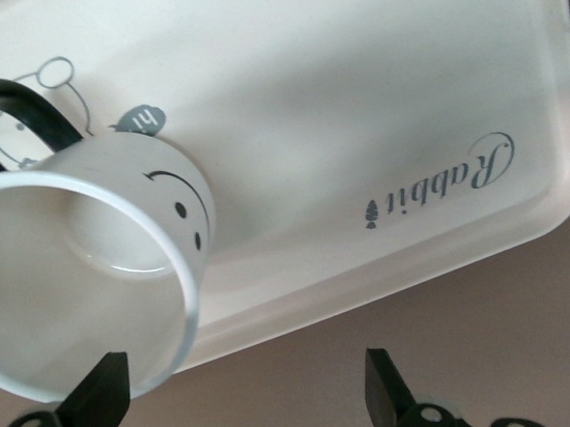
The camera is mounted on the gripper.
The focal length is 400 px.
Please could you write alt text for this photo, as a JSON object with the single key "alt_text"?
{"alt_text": "A white mug with a smiling face and a dark handle by a pale tray printed with the word Rabbit, with black gripper fingers at the bottom edge."}

distance from camera to the pale tray at x=354, y=110? Roughly is fine. Use a full sentence.
From where the picture was taken, the pale tray at x=354, y=110 is about 20 cm away.

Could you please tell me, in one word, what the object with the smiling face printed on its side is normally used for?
Drinking

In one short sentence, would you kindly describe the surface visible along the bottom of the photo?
It is a plain, brownish surface.

Which of the white cup at x=76, y=276 and pixel x=92, y=360 is at the greater distance from the camera? Use a full sentence.
Between the white cup at x=76, y=276 and pixel x=92, y=360, the greater distance from the camera belongs to the white cup at x=76, y=276.

Does pixel x=160, y=268 lie farther from the camera than pixel x=6, y=346? Yes or no?
yes

Check which of pixel x=184, y=135 and pixel x=494, y=411 is farther from the camera. Use a full sentence.
When pixel x=184, y=135 and pixel x=494, y=411 are compared by camera distance, the farther is pixel x=494, y=411.

